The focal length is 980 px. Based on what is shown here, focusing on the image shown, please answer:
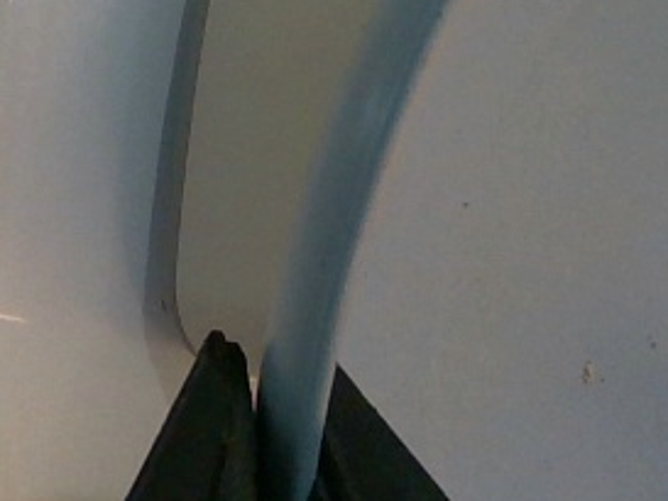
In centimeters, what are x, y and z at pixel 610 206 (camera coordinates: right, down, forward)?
(3.8, -0.7, 14.5)

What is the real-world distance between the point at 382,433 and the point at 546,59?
0.206 feet

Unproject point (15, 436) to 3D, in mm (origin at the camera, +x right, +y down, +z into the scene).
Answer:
(-127, 75, 386)

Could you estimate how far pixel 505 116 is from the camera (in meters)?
0.126

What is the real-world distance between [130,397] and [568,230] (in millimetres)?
317

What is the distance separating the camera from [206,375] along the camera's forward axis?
3.53 inches

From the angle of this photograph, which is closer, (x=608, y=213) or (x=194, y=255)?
(x=608, y=213)

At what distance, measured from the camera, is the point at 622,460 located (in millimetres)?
161

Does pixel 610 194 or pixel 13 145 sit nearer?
pixel 610 194

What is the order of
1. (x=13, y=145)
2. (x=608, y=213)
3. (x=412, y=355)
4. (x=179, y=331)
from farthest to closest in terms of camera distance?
(x=179, y=331)
(x=13, y=145)
(x=608, y=213)
(x=412, y=355)

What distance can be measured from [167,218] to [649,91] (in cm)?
31.5

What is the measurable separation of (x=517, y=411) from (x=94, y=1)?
323mm

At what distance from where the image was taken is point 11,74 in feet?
1.248

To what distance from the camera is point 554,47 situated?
129 millimetres

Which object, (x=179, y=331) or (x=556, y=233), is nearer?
(x=556, y=233)

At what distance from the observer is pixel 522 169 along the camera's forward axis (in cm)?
13.0

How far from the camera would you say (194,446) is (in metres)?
0.081

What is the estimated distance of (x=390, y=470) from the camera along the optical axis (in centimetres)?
8.2

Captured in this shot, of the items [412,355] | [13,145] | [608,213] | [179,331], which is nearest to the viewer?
[412,355]

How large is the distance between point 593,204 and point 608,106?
1.4 cm

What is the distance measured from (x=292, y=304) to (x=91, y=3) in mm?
355

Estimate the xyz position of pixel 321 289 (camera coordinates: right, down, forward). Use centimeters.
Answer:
(-0.1, 0.3, 8.4)

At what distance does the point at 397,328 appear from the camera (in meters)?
0.122
